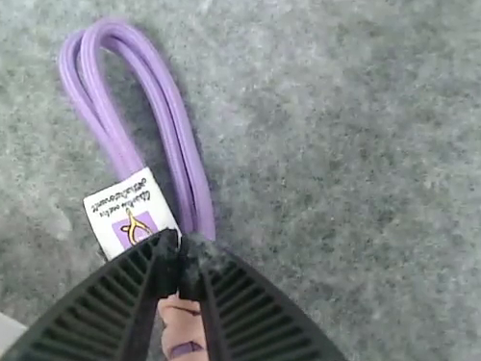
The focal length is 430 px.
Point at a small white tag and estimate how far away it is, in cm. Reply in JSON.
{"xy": [130, 210], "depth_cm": 13.6}
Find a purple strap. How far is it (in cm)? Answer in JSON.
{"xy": [81, 63], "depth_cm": 13.3}
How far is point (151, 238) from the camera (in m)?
0.12
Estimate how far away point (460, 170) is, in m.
0.14
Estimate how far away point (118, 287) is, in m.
0.10
